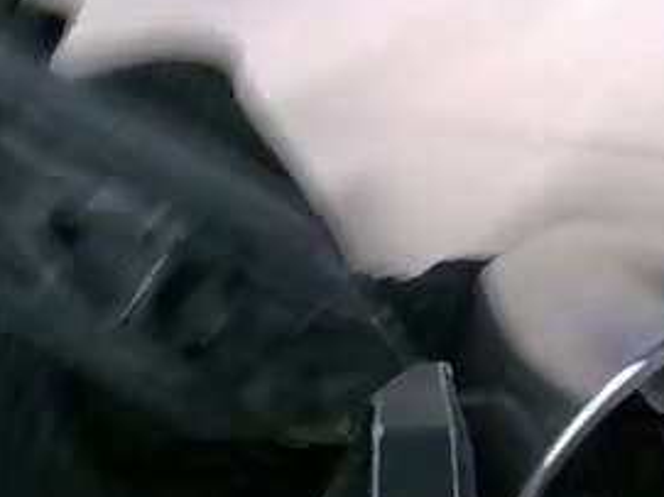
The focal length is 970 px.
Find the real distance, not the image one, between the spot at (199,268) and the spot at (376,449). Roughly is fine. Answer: 4 cm.
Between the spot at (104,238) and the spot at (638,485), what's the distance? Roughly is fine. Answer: 6 cm.
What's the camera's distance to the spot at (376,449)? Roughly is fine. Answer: 7 cm.
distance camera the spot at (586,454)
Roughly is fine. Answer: 7 cm.
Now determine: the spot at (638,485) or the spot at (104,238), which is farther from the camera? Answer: The spot at (104,238).
